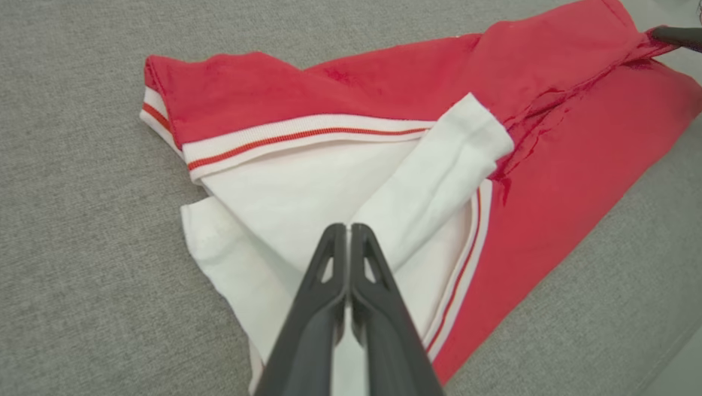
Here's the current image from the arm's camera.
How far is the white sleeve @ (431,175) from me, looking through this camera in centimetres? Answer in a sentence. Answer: The depth of the white sleeve @ (431,175) is 17 cm.
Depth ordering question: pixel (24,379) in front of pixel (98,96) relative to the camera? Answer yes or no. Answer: Yes.
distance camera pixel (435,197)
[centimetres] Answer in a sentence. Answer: By my estimate, pixel (435,197) is 16 cm from the camera.
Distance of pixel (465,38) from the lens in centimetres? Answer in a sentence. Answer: From the viewpoint of this photo, pixel (465,38) is 26 cm away.
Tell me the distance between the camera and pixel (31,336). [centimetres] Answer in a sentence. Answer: Seen from the camera, pixel (31,336) lies at a depth of 13 cm.
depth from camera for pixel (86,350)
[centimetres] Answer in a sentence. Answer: Relative to the camera, pixel (86,350) sits at a depth of 13 cm.
